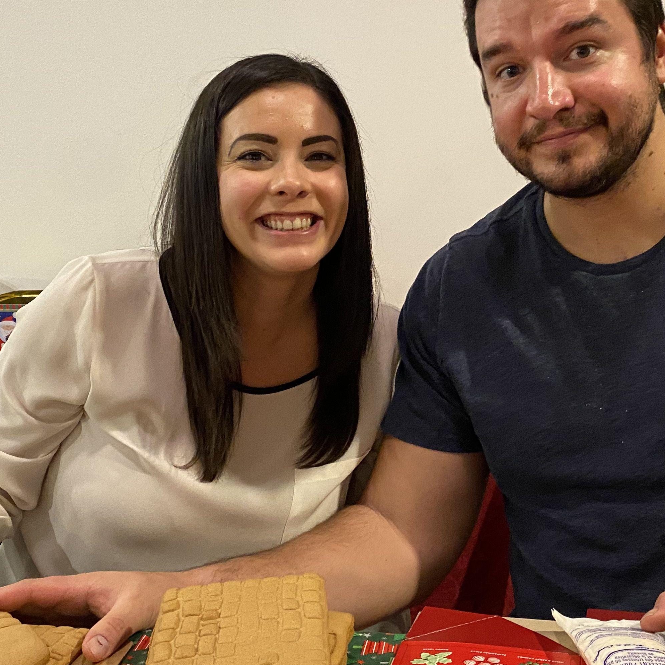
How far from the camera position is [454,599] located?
127 cm

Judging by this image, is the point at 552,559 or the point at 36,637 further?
the point at 552,559

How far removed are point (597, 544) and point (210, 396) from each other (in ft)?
1.49

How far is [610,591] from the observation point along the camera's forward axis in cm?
91

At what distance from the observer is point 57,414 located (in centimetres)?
108

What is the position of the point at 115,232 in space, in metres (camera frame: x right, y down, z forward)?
(-0.36, -0.17, 1.47)

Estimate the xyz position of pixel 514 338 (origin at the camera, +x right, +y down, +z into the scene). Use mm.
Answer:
(195, 6, 925)

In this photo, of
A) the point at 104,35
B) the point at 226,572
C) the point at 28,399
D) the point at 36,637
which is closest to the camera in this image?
the point at 36,637

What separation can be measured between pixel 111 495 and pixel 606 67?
0.73 m

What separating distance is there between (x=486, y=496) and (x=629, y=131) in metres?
0.49

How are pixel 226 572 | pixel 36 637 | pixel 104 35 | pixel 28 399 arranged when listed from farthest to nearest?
pixel 104 35 > pixel 28 399 > pixel 226 572 > pixel 36 637

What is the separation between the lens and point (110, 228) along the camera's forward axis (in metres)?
1.47

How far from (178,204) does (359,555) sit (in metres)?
0.45

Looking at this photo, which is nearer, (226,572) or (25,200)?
(226,572)

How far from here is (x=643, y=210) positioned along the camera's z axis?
2.95 ft

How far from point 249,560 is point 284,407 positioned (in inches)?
7.9

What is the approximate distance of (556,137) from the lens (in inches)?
33.7

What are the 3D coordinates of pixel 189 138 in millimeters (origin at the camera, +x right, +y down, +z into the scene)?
(-166, -227, 1018)

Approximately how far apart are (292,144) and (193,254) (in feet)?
0.59

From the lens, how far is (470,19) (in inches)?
35.2

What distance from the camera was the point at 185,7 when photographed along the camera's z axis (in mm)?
1408

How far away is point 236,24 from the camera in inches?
55.3

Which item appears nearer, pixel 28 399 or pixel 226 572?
pixel 226 572
